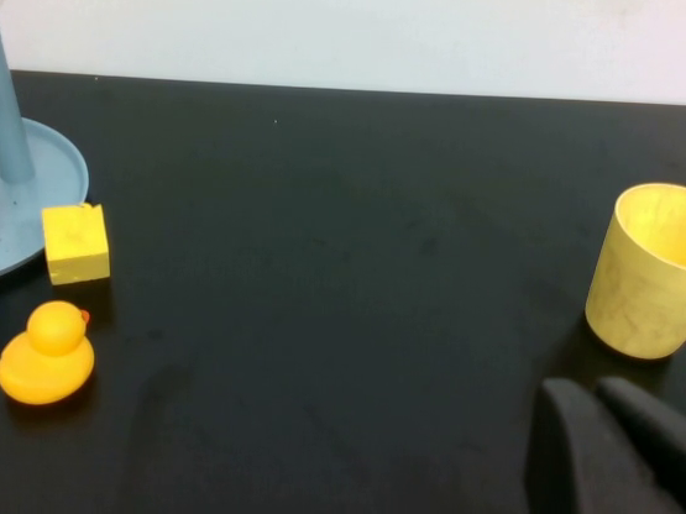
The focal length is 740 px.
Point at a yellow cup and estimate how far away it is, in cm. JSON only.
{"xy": [644, 271], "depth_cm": 34.4}
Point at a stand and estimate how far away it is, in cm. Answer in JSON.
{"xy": [33, 168], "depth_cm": 42.6}
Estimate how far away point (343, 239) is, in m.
0.416
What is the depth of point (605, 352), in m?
0.375
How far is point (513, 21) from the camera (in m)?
0.507
